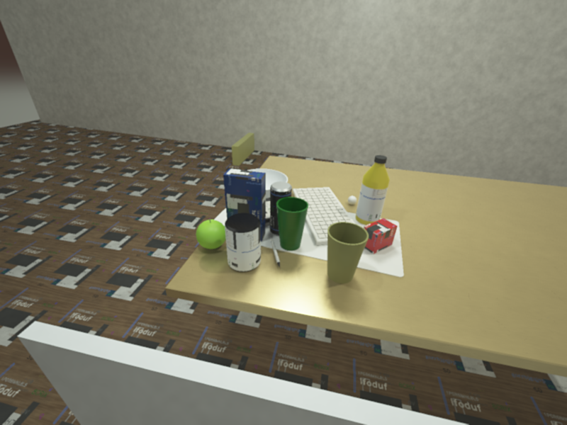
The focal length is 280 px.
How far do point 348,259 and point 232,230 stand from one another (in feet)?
0.774

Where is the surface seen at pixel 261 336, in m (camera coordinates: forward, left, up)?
(1.185, 0.096, -0.534)

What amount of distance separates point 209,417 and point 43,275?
164.6cm

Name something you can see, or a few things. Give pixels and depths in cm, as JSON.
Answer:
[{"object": "can", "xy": [243, 241], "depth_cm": 55.8}, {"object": "box", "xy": [246, 194], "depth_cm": 63.4}, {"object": "cup", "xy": [344, 253], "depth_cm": 53.0}, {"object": "keyboard", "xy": [322, 211], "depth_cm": 80.3}]

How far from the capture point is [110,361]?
28.4 centimetres

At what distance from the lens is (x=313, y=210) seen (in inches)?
31.82

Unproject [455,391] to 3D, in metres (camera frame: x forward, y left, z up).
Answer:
(1.020, -0.635, -0.661)

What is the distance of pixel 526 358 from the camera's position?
452 mm

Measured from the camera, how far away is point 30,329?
1.009ft

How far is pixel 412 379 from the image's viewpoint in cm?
105.2

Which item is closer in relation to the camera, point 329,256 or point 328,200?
point 329,256

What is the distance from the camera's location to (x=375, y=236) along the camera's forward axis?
2.109 ft

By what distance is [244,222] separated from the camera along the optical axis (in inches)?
22.53

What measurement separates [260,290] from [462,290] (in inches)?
16.57

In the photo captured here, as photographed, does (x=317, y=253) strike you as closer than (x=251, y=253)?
No

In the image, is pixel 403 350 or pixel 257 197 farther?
pixel 403 350

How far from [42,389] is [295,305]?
1079 mm

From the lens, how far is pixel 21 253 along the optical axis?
1588 mm
